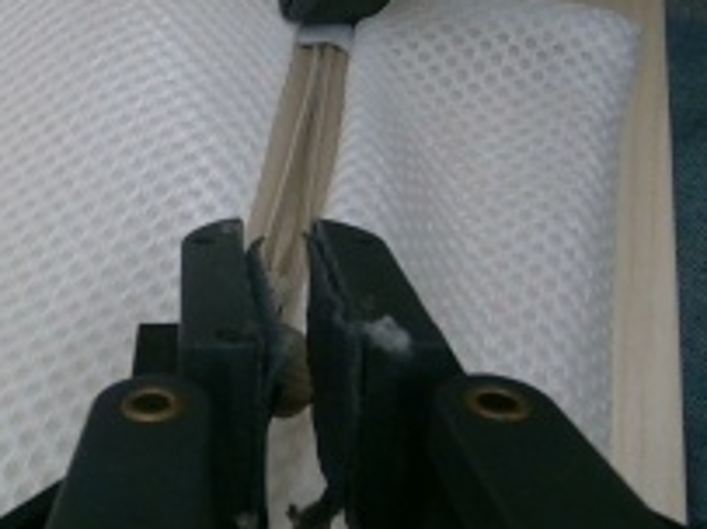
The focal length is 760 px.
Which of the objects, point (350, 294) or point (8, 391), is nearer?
point (350, 294)

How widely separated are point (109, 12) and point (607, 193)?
0.398 feet

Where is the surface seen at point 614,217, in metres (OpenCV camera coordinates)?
(0.054, -0.010, 0.173)

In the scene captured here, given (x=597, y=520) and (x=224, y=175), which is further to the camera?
(x=224, y=175)

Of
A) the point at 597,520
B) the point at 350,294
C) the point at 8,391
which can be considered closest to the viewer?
the point at 597,520

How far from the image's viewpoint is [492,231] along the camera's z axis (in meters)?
0.16

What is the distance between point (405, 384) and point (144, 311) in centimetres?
8.2

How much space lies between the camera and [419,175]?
0.537ft

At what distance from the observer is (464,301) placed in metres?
0.15

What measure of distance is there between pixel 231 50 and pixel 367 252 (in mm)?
101

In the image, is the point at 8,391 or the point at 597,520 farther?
the point at 8,391

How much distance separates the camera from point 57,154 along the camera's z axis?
0.16 metres

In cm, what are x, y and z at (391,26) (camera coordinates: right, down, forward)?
(0.9, -5.7, 18.1)

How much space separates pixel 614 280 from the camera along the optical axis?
0.552 ft

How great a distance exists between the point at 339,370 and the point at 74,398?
7.6 centimetres

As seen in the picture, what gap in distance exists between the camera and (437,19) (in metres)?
0.18

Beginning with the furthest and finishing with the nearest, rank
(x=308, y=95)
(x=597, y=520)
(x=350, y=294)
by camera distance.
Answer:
(x=308, y=95) > (x=350, y=294) > (x=597, y=520)

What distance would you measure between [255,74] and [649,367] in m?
0.10

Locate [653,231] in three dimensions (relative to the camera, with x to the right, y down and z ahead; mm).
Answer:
(63, -7, 175)

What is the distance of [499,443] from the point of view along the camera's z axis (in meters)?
0.07

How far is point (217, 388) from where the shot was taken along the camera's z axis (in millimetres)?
72

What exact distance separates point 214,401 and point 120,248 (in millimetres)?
86

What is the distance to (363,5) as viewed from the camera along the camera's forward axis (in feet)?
0.57
